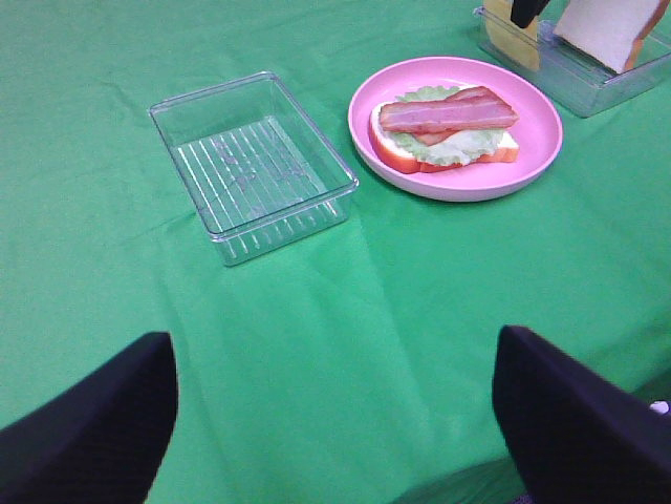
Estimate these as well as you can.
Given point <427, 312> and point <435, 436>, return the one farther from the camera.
Point <427, 312>
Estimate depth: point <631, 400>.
86 millimeters
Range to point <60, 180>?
508 millimeters
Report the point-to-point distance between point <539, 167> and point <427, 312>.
183 millimeters
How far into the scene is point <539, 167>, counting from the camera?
481 millimeters
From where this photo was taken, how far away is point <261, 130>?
556 millimeters
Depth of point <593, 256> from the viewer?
445 millimeters
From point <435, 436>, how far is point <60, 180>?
414 millimeters
